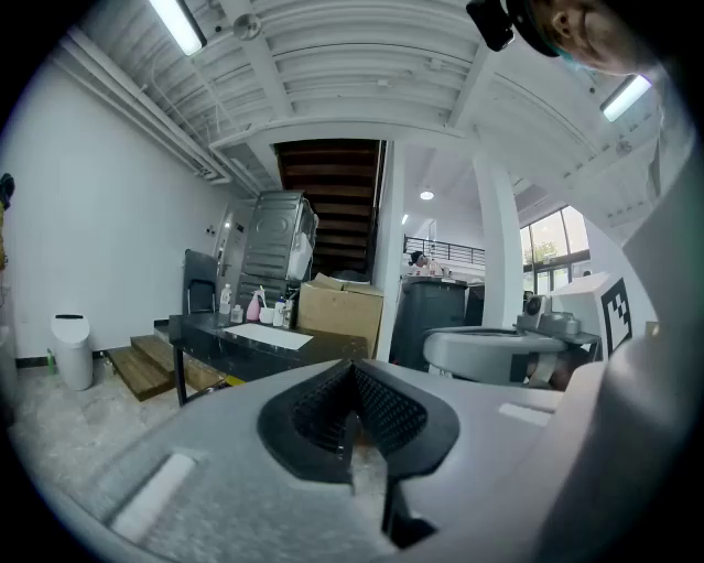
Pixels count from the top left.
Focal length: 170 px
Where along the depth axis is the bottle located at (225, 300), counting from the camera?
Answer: It's about 38.8 inches away.
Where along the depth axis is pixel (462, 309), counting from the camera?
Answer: It's about 51.9 inches away.
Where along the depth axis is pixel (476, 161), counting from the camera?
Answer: It's about 49.3 inches away.
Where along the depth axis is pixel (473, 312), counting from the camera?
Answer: It's about 53.6 inches away.
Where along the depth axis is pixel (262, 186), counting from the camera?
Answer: It's about 92.7 inches away.
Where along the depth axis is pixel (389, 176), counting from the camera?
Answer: It's about 60.0 inches away.
